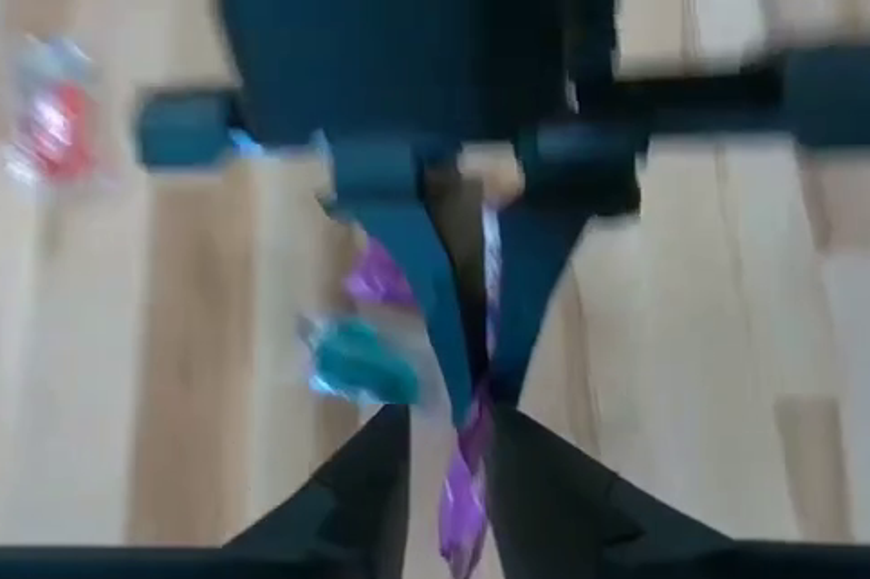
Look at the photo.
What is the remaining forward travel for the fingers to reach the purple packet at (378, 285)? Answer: 13.8 centimetres
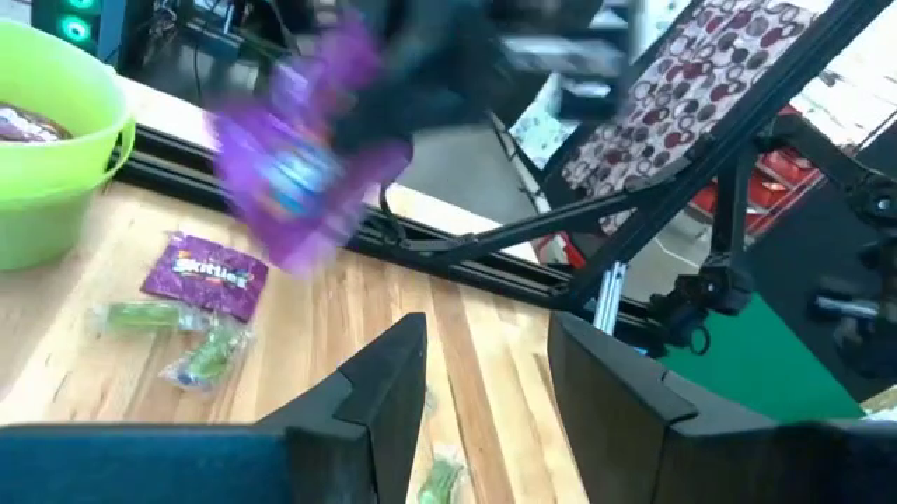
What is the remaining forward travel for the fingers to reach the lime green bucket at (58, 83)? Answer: 25.6 centimetres
